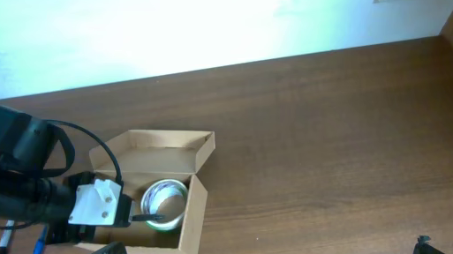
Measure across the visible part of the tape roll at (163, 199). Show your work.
Real span: about 9.4 cm
Opposite edges: (158, 230), (167, 179)
Span in pixels = sqrt((167 - 158)^2 + (230 - 179)^2) = 52 px
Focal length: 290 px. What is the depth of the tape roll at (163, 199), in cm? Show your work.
Distance from the camera = focal length * real span / span in pixels = 290 * 9.4 / 52 = 52.4 cm
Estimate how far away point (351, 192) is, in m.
0.59
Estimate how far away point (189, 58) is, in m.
0.73
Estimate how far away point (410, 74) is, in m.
0.73
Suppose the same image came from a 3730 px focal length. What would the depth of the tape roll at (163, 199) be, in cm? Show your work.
Distance from the camera = focal length * real span / span in pixels = 3730 * 9.4 / 52 = 674.3 cm
